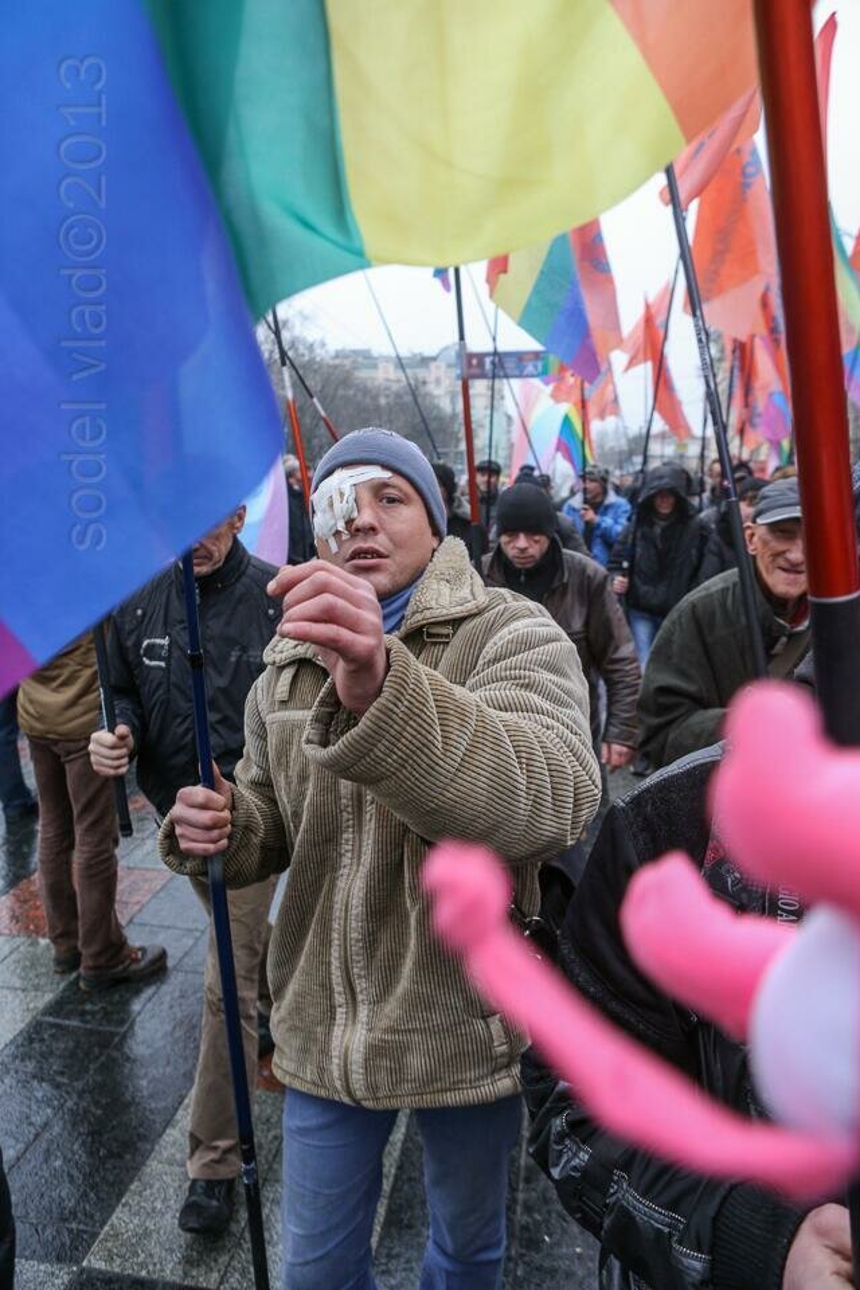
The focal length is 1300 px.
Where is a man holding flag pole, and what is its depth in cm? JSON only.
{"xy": [363, 839], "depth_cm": 208.0}
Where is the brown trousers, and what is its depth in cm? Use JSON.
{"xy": [212, 1031], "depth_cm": 283.1}
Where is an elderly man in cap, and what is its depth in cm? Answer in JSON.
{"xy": [723, 636], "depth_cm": 309.6}
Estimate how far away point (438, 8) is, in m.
1.703
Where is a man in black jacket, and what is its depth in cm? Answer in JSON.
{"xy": [171, 770], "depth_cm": 307.4}
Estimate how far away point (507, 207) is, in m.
1.746
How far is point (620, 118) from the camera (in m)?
1.762
